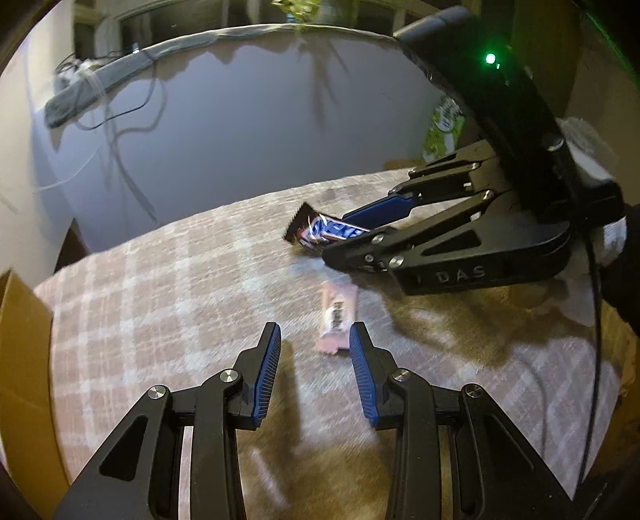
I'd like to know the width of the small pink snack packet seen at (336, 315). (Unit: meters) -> 0.021 meters.
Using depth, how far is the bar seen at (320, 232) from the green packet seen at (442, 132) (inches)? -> 30.2 inches.
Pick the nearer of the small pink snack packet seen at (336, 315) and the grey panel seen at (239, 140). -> The small pink snack packet.
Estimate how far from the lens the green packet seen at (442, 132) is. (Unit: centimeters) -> 65.3 centimeters.
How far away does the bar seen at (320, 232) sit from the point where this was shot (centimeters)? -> 16.7 centimeters.
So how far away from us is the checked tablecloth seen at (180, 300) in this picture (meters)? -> 0.148 meters.
